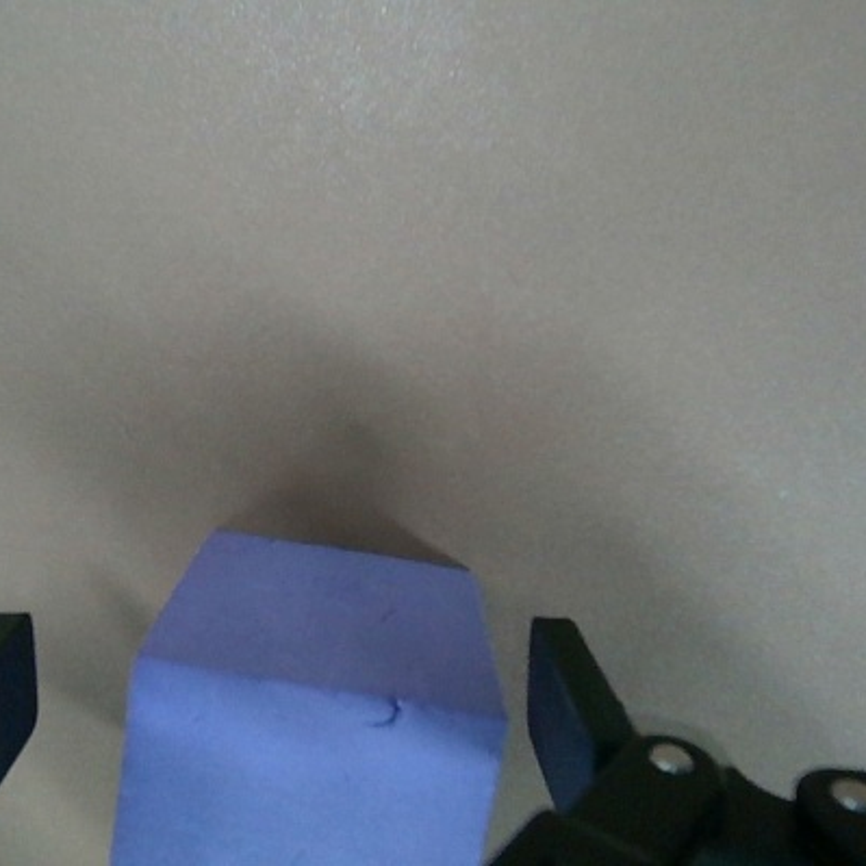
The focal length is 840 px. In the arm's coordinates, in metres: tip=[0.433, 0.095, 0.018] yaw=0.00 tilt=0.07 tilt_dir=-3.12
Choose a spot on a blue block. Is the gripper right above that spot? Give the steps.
Blue block: at (315, 719)
Going straight down, the gripper lands at: (281, 672)
Error right in the picture: about 0.009 m
Error up in the picture: about 0.008 m (measured in the arm's xy plane; from this camera angle, the point appears below the landing spot)
Picture right, in the arm's axes = (cos(yaw), sin(yaw)) = (cos(0.00), sin(0.00)) = (1.000, 0.000)
Picture up, in the arm's axes = (-sin(yaw), cos(yaw)) = (0.000, 1.000)
Move = error right * picture right + error up * picture up = 0.009 * (1.000, 0.000) + 0.008 * (0.000, 1.000) = (0.009, 0.008) m
New position = tip + move = (0.433, 0.095) + (0.009, 0.008) = (0.442, 0.103) m
Distance to move = sqrt(0.009^2 + 0.008^2) = 0.012 m
Lined up (within 0.02 m)? 0.012 < 0.02, so yes
